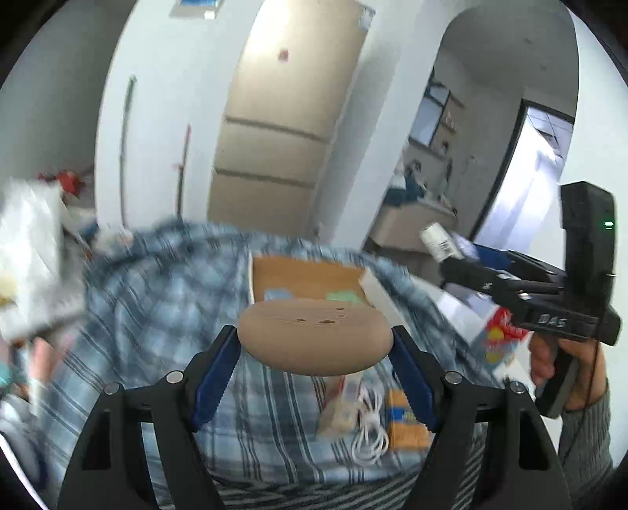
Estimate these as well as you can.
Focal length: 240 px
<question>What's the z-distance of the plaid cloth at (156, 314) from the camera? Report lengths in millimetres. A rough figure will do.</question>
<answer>277</answer>
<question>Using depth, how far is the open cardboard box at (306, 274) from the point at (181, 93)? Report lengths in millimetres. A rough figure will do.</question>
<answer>1460</answer>
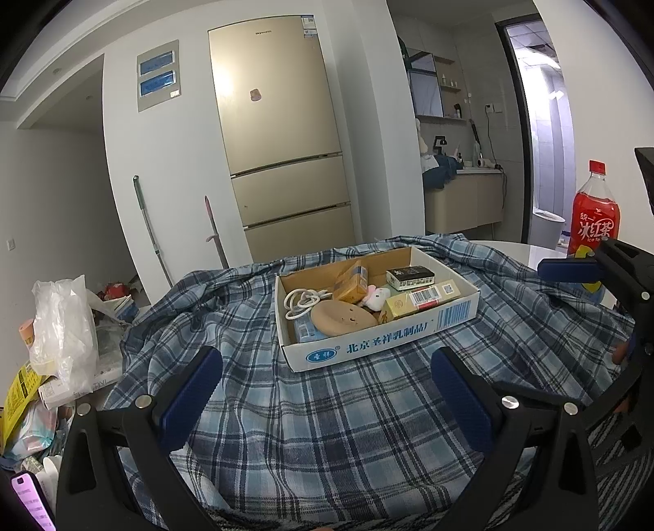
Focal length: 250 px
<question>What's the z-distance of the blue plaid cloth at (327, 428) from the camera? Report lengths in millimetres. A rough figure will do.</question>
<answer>188</answer>
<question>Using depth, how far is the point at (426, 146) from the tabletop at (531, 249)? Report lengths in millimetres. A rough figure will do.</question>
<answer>1081</answer>
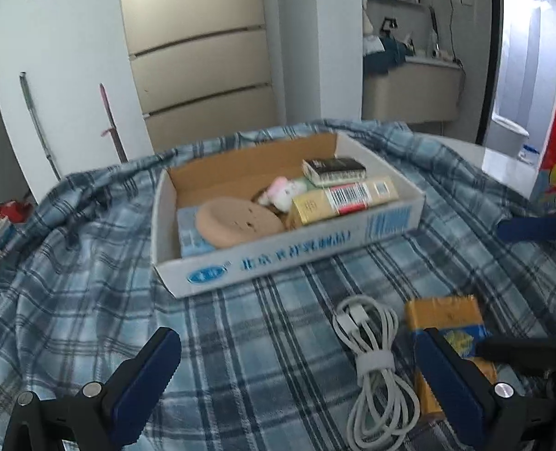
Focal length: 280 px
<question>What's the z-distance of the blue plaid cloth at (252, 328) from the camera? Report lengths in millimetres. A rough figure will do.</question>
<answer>191</answer>
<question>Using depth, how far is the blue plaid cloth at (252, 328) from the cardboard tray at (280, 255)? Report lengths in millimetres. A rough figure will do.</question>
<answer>60</answer>
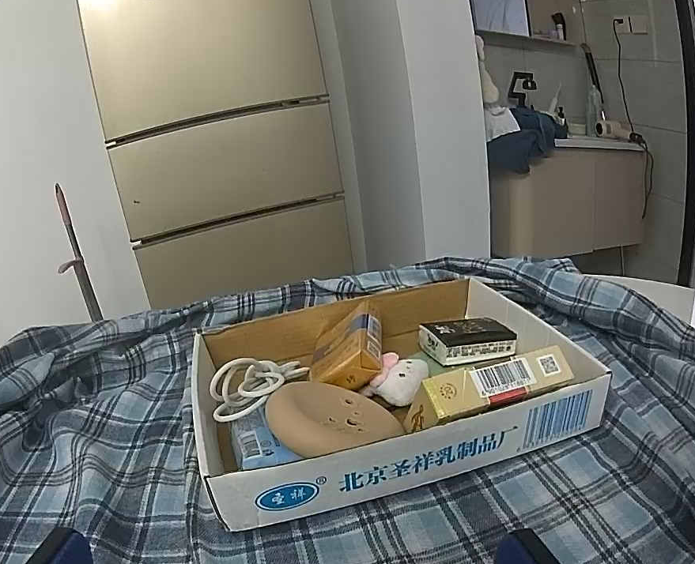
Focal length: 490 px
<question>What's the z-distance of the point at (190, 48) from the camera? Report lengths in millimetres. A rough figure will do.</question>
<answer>967</answer>
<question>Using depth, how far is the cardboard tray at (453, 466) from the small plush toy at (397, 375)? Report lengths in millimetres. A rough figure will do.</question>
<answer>81</answer>
